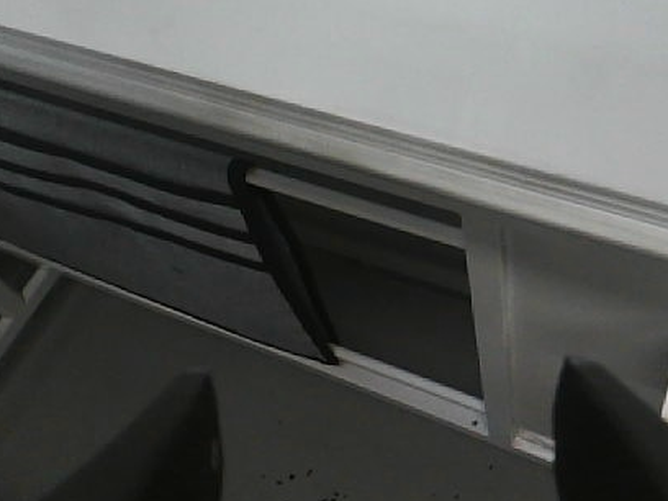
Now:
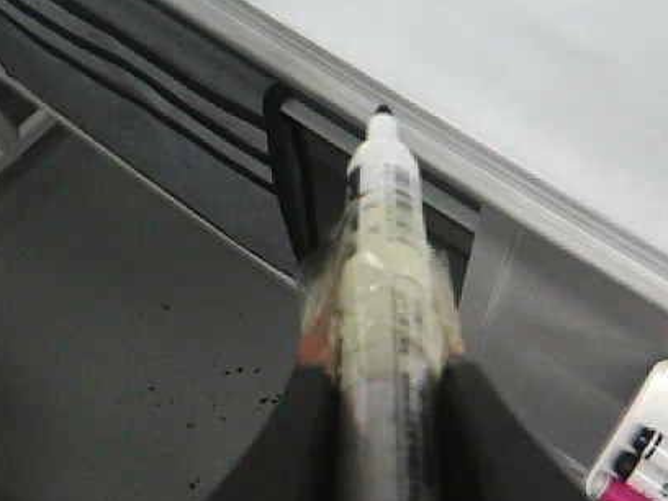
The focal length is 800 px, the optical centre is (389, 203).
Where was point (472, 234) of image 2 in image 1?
[463, 251]
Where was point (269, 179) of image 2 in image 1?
[257, 258]
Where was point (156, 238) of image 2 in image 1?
[179, 364]
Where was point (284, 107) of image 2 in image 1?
[248, 177]
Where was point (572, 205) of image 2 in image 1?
[536, 178]
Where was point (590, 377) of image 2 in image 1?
[626, 373]
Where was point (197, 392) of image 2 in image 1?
out of view
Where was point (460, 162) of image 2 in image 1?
[416, 168]
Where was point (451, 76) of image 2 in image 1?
[383, 84]
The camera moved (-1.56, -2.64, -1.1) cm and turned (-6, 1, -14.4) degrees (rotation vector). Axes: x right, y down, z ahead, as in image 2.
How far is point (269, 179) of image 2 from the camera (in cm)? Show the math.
In image 1: (257, 258)
Lens distortion: small
Without the rotation = (257, 258) rotated by (6, -1, 14.4) degrees = (244, 139)
Disparity in y = 139 - 179 = -40 px
Pixels from centre = 139 - 203 = -64 px
Depth = (focal length * move down - pixels from centre * move ahead) / disparity = (800 * (-2.64) - (-64) * (-1.1)) / (-40) = (-2112 - 70.4) / (-40) = -2182.4 / (-40) = 54.6 cm
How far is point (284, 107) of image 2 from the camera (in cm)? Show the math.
In image 1: (248, 177)
Lens distortion: small
Without the rotation = (248, 177) rotated by (6, -1, 14.4) degrees = (254, 57)
Disparity in y = 57 - 107 = -50 px
Pixels from centre = 57 - 203 = -146 px
Depth = (focal length * move down - pixels from centre * move ahead) / disparity = (800 * (-2.64) - (-146) * (-1.1)) / (-50) = (-2112 - 160.6) / (-50) = -2272.6 / (-50) = 45.5 cm
